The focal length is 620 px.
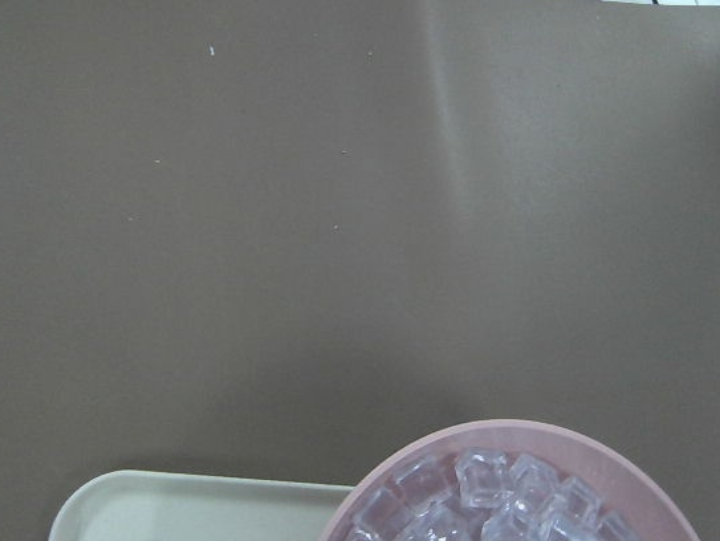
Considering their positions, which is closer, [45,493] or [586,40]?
[45,493]

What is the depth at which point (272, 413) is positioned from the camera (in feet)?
1.196

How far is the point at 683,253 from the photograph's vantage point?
1.470ft

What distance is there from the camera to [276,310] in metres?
0.386

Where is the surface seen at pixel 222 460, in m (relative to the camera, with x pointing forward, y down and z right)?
(0.351, 0.109, -0.079)

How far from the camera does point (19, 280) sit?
0.368 meters

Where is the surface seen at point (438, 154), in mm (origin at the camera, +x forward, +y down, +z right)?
(444, -83, 56)

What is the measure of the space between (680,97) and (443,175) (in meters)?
0.219

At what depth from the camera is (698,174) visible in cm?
47.5

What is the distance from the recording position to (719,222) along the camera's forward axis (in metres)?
0.463

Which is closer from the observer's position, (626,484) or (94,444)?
(626,484)

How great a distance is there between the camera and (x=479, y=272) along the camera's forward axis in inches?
16.43

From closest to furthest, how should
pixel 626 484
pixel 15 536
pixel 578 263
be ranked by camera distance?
1. pixel 626 484
2. pixel 15 536
3. pixel 578 263

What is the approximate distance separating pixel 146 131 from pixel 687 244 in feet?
1.281

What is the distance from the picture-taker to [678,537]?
0.920 ft

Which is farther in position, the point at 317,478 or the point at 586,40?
the point at 586,40

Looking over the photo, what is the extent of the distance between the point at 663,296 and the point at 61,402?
1.301 feet

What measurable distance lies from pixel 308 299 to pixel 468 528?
16.6cm

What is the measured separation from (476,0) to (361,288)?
0.263 m

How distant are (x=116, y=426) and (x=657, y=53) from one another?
0.493 meters

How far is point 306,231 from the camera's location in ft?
1.338

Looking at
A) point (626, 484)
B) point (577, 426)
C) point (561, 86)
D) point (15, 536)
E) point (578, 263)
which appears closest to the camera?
point (626, 484)

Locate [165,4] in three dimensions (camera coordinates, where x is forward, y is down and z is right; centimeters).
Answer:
(45.0, -19.1, -14.0)
